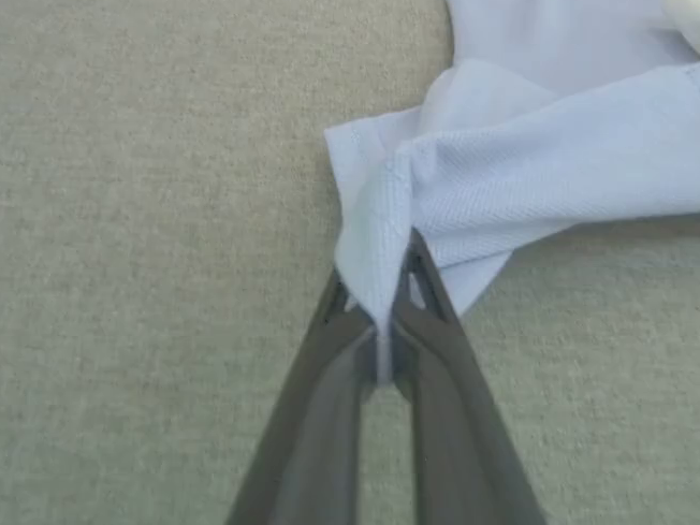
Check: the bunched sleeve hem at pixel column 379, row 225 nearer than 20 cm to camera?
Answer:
yes
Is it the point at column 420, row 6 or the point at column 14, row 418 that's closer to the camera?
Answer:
point at column 14, row 418
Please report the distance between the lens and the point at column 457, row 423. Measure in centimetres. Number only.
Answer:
6.7
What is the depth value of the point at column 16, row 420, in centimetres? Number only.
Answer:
15.4
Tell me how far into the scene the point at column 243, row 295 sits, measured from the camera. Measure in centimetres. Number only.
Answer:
16.8
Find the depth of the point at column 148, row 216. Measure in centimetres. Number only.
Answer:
18.1
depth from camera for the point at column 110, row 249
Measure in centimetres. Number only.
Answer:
17.6
